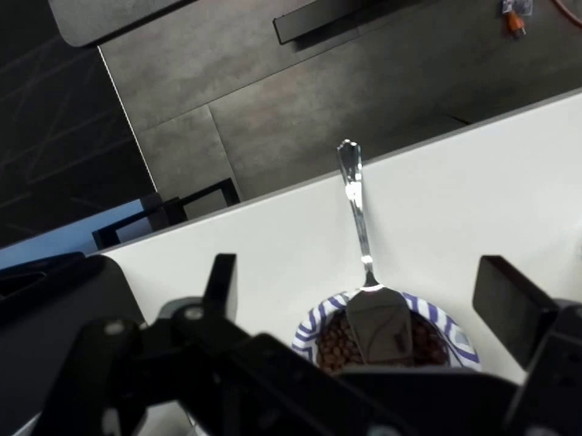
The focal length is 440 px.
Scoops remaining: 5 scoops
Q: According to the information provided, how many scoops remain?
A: 5 scoops
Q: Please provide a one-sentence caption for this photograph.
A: A gripper is positioned above a white table on which a metal utensil rests in a patterned bowl of brown pieces.
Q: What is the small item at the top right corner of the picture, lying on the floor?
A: It is an orange object that resembles an electrical plug, with a cord beside it.
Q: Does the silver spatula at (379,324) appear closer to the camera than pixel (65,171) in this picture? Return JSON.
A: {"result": true}
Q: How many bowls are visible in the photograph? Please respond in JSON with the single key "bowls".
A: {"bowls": 1}
